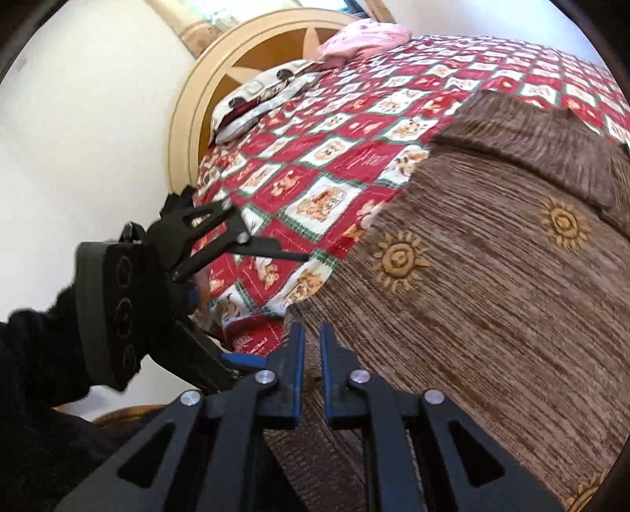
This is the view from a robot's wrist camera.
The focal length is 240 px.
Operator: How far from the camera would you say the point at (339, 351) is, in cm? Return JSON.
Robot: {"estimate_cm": 8.7}
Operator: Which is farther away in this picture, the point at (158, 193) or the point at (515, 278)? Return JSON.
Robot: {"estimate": "point at (158, 193)"}
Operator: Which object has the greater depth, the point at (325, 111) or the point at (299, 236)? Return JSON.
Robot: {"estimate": "point at (325, 111)"}
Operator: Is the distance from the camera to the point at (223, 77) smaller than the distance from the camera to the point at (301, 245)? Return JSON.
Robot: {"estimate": false}
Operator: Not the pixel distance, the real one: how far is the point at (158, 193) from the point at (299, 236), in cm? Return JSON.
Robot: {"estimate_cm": 122.5}
